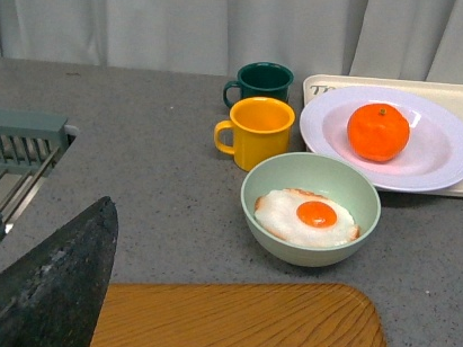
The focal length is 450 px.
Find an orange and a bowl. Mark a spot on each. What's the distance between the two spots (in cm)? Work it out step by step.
Orange: pixel (379, 131), depth ≈ 54.8 cm
Bowl: pixel (317, 172), depth ≈ 49.2 cm
Gap in the image plane ≈ 9.5 cm
Depth gap = 54.8 - 49.2 = 5.6 cm
Total distance = √(gap in the image plane² + depth gap²) = √(9.5² + 5.6²) = 11.0 cm
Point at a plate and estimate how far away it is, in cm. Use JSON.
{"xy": [438, 156], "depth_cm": 58.9}
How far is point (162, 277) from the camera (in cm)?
41.2
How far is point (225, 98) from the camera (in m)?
0.639
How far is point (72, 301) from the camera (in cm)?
7.9
